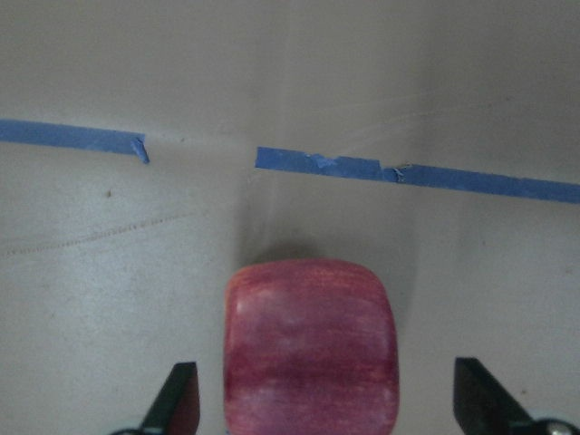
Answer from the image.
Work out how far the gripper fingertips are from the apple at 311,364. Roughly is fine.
approx. 2 centimetres
